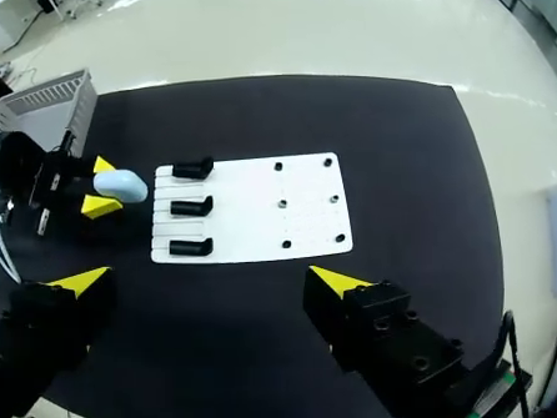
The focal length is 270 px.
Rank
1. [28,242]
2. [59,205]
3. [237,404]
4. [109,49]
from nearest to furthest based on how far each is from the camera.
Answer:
[59,205]
[237,404]
[28,242]
[109,49]

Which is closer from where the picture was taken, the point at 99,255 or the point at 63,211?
the point at 63,211

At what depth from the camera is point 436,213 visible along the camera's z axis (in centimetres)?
41.0

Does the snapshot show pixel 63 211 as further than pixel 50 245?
No

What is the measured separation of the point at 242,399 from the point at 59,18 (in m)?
3.857

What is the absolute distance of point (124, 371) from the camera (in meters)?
0.301

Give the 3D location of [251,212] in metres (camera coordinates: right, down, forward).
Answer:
(-0.039, 0.005, 0.386)

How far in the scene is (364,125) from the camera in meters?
0.449

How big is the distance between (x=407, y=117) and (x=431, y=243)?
245 millimetres

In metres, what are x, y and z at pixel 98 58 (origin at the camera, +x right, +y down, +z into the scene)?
(-1.368, -1.190, 1.462)

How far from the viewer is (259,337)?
34.0cm

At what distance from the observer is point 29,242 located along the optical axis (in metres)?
0.335

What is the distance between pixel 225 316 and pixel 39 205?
11.03 inches

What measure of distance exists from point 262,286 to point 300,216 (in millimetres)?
114

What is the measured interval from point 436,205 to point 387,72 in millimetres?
1407

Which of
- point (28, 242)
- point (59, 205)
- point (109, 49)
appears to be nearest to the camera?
point (59, 205)

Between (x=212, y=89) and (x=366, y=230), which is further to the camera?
(x=212, y=89)

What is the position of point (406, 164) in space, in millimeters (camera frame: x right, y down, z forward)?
(235, -72, 433)

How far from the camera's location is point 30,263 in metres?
0.324

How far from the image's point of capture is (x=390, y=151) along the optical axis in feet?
1.437

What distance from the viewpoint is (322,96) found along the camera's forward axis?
0.462m

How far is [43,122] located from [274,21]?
174.6 cm

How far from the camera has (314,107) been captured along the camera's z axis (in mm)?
453
